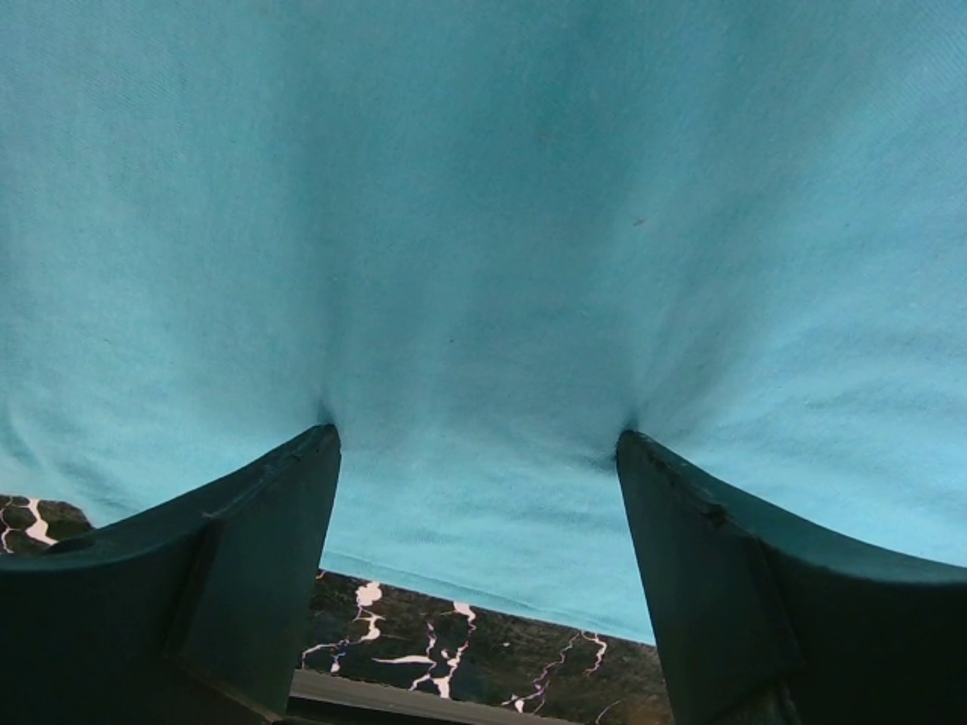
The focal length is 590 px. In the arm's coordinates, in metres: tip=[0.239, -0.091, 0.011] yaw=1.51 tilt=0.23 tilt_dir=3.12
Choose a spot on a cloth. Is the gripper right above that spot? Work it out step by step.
Cloth: pixel (488, 234)
Where the gripper would land: (478, 436)
Error right in the image: about 0.002 m
Error up in the image: about 0.055 m
Image right, in the arm's axes = (cos(yaw), sin(yaw)) = (cos(1.51), sin(1.51)) = (0.061, 0.998)
Image up, in the arm's axes = (-sin(yaw), cos(yaw)) = (-0.998, 0.061)
Move = error right * image right + error up * image up = 0.002 * (0.061, 0.998) + 0.055 * (-0.998, 0.061) = (-0.055, 0.005) m
New position = tip + move = (0.239, -0.091) + (-0.055, 0.005) = (0.184, -0.086) m
Distance to move = sqrt((-0.055)^2 + 0.005^2) = 0.055 m
Lined up (within 0.02 m)? 0.055 >= 0.02, so no
